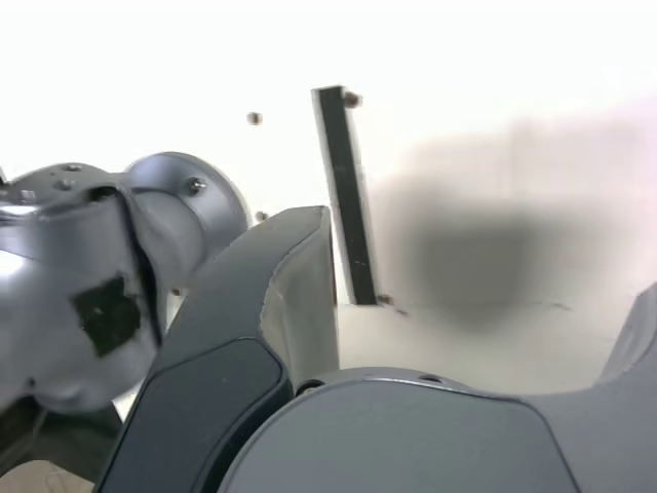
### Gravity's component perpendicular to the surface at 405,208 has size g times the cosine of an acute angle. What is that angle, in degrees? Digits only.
0

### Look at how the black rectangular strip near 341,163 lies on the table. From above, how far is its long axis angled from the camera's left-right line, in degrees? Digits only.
80

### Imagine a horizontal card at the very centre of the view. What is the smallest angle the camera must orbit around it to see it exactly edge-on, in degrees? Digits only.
61

